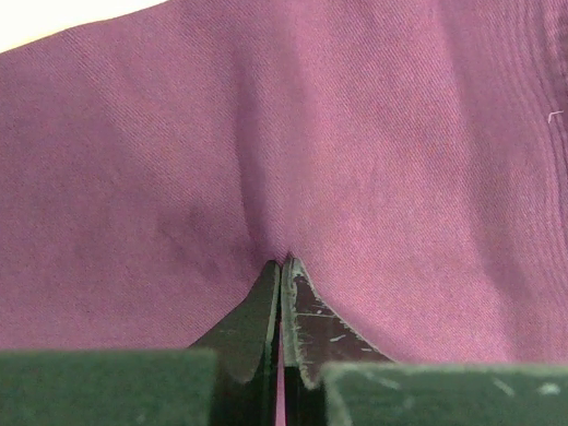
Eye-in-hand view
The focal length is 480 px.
the cloth at column 317, row 113 distance along gripper axis: 3.1 cm
the cloth at column 317, row 113 L-R distance from jaws: right 1.2 cm
